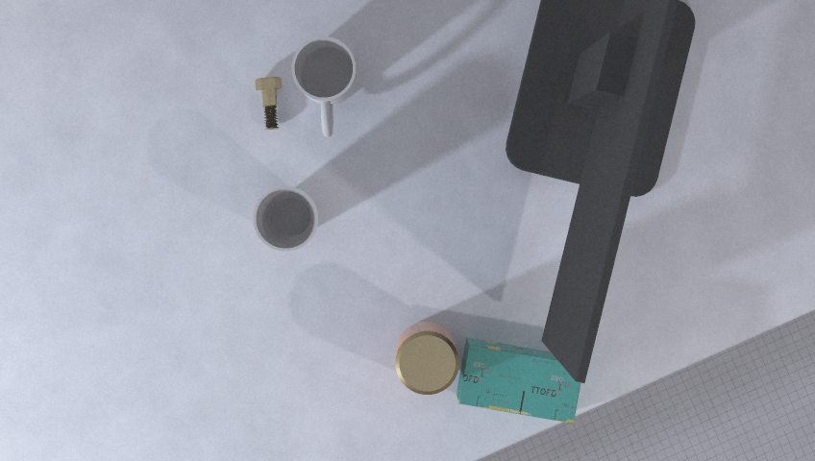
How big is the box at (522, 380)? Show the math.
Real size ≈ 12.7 cm
Endpoints: (460, 370), (578, 390)
Apparent size = sqrt((578 - 460)^2 + (390 - 370)^2) = 120 px
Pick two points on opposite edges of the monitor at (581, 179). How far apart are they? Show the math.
Real size ≈ 14.9 cm
Endpoints: (510, 162), (643, 194)
Apparent size = sqrt((643 - 510)^2 + (194 - 162)^2) = 137 px
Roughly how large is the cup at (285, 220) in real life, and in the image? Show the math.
Real size ≈ 6.9 cm
Endpoints: (285, 186), (285, 251)
Apparent size = 251 - 186 = 65 px
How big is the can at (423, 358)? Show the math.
Real size ≈ 6.5 cm
Endpoints: (395, 358), (458, 358)
Apparent size = 458 - 395 = 63 px
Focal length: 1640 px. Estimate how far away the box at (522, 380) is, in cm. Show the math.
Depth = focal length * real size / apparent size = 1640 * 12.7 / 120 = 173.6 cm
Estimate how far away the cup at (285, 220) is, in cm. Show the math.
Depth = focal length * real size / apparent size = 1640 * 6.9 / 65 = 174.1 cm
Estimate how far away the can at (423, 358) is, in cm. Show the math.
Depth = focal length * real size / apparent size = 1640 * 6.5 / 63 = 169.2 cm
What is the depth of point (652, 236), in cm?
180.0
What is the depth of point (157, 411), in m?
1.805
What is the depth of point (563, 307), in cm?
159.3
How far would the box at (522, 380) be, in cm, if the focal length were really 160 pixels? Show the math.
Depth = focal length * real size / apparent size = 160 * 12.7 / 120 = 16.9 cm
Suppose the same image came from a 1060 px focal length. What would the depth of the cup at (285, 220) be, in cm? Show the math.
Depth = focal length * real size / apparent size = 1060 * 6.9 / 65 = 112.5 cm
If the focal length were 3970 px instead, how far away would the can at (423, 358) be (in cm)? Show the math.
Depth = focal length * real size / apparent size = 3970 * 6.5 / 63 = 409.6 cm
